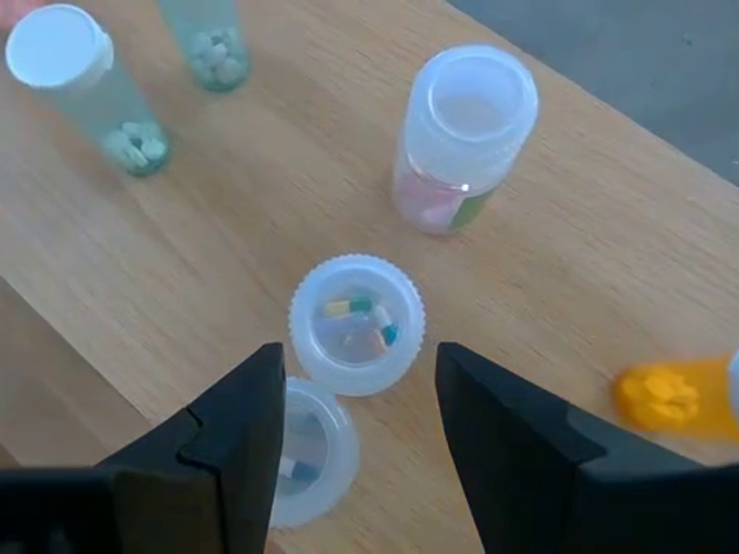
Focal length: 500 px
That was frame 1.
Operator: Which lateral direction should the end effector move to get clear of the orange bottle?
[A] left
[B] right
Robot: A
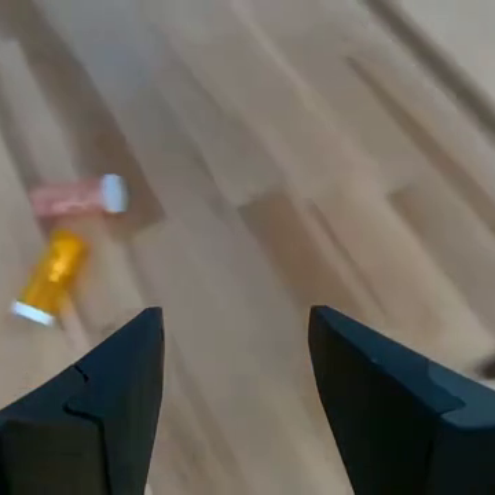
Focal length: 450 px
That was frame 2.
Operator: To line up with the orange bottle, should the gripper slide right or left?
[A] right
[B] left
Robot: B
